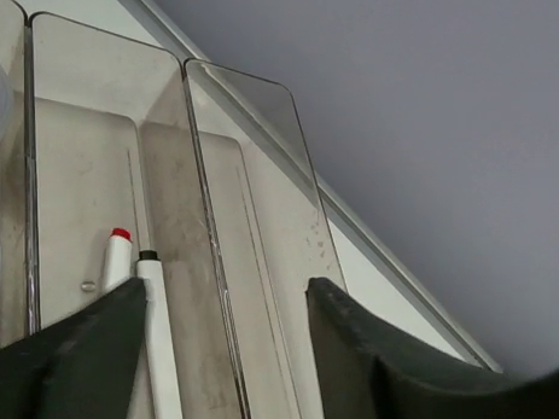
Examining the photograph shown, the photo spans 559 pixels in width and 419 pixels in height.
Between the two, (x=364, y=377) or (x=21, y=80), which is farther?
(x=21, y=80)

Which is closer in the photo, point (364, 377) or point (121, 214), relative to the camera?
point (364, 377)

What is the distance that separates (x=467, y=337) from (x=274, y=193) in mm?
241

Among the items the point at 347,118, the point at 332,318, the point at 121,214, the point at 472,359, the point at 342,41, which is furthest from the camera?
the point at 472,359

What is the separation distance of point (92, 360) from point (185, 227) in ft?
0.470

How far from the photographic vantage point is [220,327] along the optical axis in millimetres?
208

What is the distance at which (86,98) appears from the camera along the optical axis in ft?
0.901

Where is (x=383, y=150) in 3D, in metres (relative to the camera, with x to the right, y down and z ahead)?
(0.082, -0.047, 0.387)

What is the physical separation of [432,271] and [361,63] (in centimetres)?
18.9

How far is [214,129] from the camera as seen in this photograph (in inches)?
13.12

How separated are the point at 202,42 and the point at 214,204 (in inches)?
6.63

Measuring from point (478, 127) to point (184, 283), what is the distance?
0.240 metres

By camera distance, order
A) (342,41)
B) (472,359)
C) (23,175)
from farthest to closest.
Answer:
(472,359), (342,41), (23,175)

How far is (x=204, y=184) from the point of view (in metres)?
0.232

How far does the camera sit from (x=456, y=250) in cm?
40.7

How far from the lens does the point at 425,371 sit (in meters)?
0.074

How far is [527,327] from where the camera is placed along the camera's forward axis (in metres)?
0.422

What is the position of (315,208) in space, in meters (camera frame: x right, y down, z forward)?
(0.020, 0.000, 0.276)

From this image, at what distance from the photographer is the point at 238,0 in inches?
14.54

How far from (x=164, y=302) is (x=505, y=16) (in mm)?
267

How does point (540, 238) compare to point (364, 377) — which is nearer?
point (364, 377)

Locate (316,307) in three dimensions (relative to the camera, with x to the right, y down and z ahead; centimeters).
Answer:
(1.0, 2.8, 13.4)

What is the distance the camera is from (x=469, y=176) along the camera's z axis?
37.1cm
